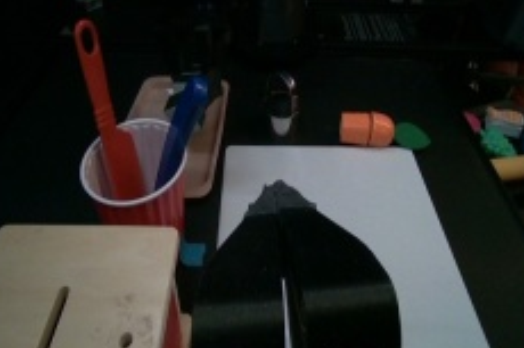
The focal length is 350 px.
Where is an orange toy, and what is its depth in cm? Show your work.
Pixel: (367, 128)
Opposite edges: (340, 129), (395, 129)
Size in the image = 395 − 340 = 55 px
Physical size ≈ 6.5 cm
Distance from the camera = focal length × physical size ÷ size in the image = 350 × 6.5 ÷ 55 = 41.4 cm
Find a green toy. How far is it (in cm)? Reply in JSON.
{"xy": [408, 137], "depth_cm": 44.0}
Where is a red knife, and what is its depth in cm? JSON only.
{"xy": [89, 69], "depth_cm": 28.4}
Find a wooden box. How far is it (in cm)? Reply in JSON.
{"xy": [69, 319], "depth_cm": 20.1}
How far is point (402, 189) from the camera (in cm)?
38.9
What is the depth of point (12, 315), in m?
0.203
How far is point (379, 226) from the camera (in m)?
0.359
